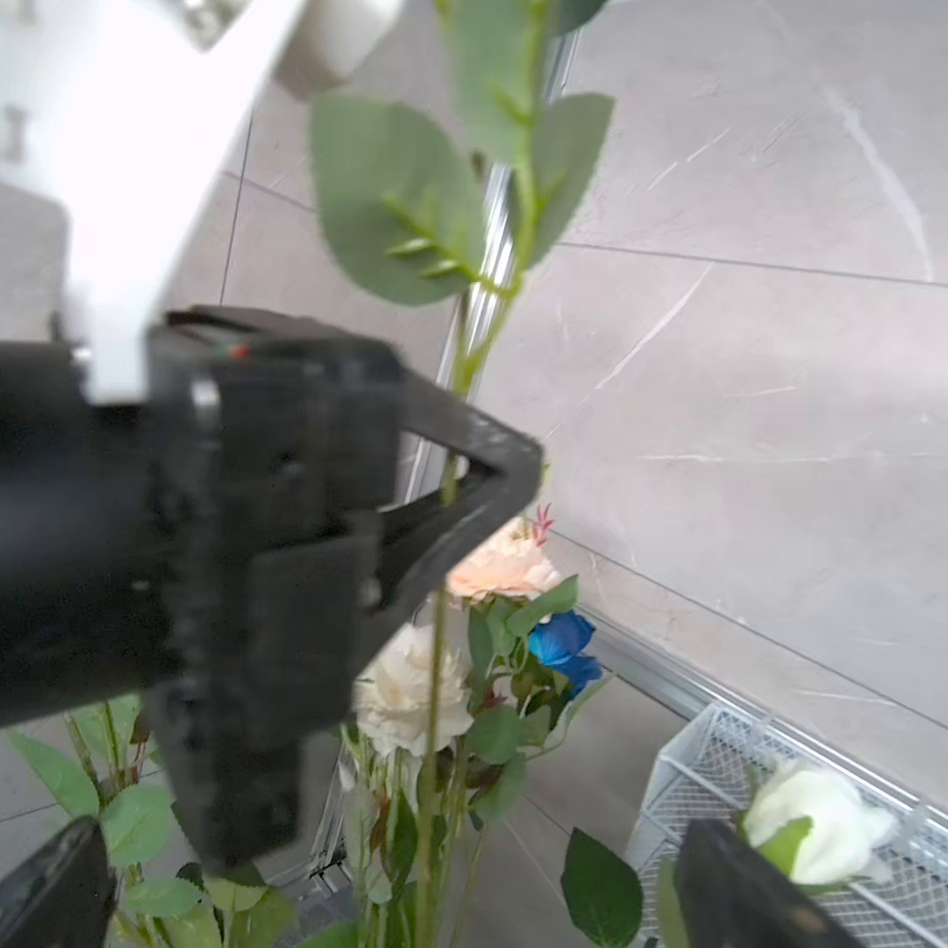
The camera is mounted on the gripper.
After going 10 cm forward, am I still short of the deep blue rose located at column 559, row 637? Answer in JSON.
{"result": true}
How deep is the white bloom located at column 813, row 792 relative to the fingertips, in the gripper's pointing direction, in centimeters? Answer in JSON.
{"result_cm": 13.6}
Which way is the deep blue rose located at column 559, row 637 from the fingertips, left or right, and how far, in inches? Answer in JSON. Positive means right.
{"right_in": 3.7}
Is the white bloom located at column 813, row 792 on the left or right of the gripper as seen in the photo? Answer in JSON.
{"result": "right"}
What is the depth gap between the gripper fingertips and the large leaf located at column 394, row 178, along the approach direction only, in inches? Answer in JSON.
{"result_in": 2.0}
